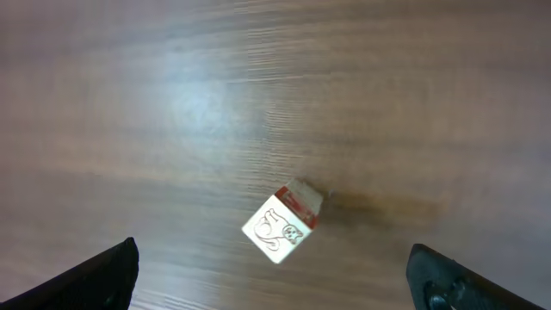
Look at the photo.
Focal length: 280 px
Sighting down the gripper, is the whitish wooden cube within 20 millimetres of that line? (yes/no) no
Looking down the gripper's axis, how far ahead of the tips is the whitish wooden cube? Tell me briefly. Looks like 57 millimetres.
